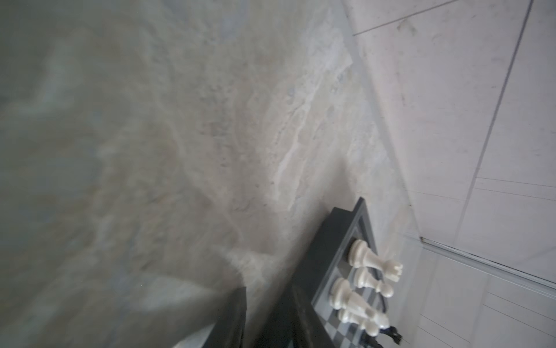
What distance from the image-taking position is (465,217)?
38.8 cm

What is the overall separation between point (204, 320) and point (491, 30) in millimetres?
217

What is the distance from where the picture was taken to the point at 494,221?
0.353 metres

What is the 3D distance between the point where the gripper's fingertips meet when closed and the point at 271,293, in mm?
24

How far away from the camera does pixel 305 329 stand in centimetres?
6.7

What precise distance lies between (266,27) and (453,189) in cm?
37.9

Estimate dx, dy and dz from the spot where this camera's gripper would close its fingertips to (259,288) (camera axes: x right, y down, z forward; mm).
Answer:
(-4, 3, 13)

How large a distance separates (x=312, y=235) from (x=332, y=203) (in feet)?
0.095

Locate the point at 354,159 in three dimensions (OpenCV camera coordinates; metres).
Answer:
(0.069, -0.019, 0.155)

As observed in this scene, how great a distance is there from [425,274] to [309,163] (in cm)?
84.1

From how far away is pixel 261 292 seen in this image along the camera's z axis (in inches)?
4.29

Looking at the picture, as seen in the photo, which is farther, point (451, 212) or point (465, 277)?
point (465, 277)

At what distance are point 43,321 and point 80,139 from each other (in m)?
0.045

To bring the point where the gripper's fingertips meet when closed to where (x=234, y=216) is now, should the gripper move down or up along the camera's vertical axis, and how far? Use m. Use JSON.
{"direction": "up", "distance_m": 0.038}

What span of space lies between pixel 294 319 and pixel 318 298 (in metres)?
0.022

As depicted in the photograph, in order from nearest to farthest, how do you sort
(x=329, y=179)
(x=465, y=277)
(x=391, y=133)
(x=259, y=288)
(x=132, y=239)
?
(x=132, y=239) → (x=259, y=288) → (x=329, y=179) → (x=391, y=133) → (x=465, y=277)

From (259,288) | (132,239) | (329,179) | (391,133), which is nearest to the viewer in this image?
(132,239)

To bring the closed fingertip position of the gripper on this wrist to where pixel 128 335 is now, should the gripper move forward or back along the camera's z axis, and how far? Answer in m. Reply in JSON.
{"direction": "back", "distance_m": 0.029}

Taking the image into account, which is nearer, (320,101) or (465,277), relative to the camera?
(320,101)

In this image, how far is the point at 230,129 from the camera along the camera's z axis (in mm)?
75

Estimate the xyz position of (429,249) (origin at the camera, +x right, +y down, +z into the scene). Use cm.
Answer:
(58.0, 21.5, 69.5)

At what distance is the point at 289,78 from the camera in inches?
3.57

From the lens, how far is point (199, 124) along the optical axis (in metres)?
0.067

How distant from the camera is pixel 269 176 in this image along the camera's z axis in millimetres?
95

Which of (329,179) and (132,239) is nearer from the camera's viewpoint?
(132,239)

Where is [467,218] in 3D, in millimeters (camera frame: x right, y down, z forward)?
(400, 62, 389)

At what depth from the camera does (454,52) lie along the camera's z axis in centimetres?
13.5
